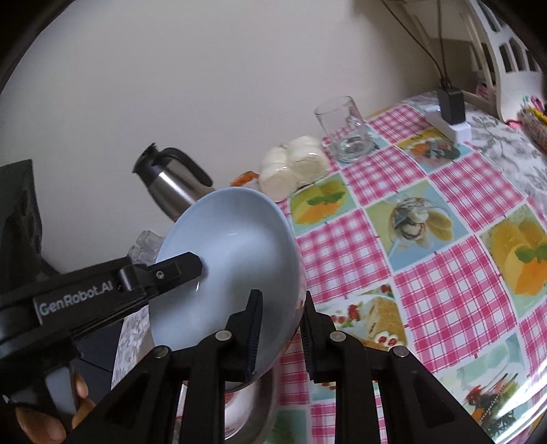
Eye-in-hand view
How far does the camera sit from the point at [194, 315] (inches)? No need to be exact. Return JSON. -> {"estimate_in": 5}
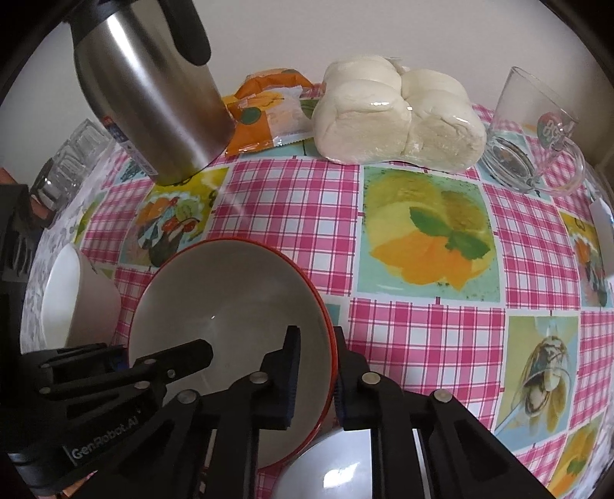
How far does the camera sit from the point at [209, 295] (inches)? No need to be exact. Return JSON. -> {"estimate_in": 5}
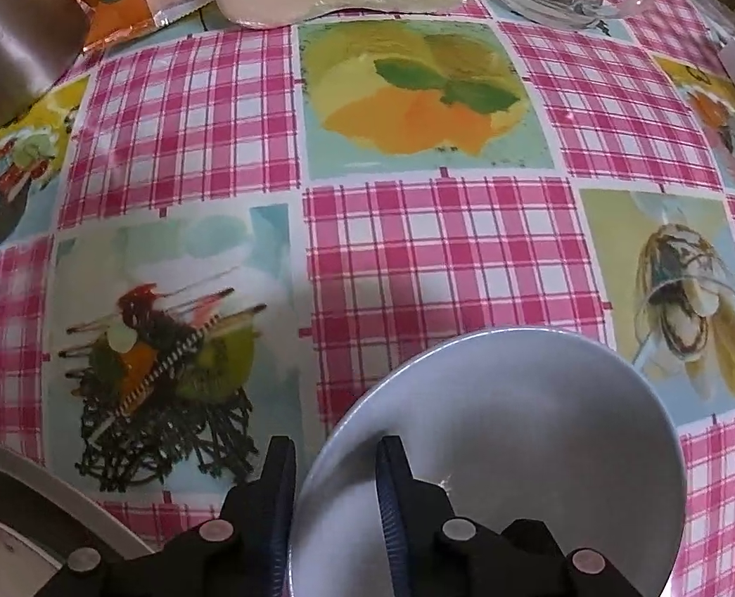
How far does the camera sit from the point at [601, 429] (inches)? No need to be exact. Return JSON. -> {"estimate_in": 5}
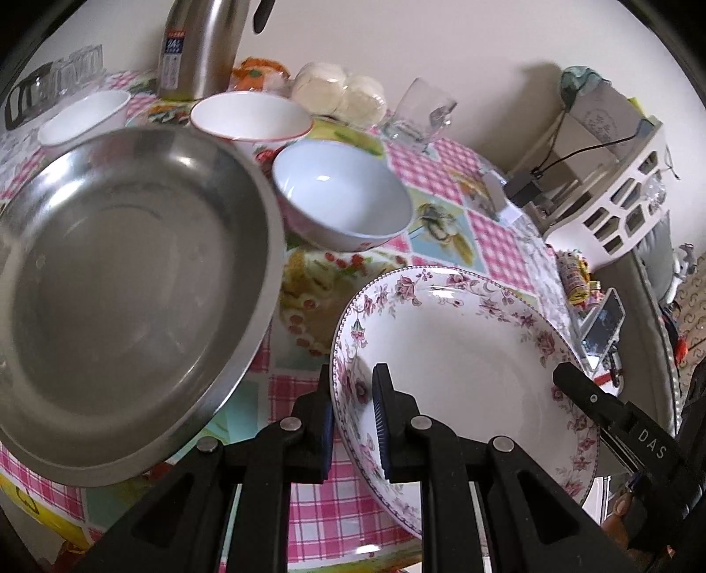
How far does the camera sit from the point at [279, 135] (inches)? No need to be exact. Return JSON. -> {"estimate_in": 9}
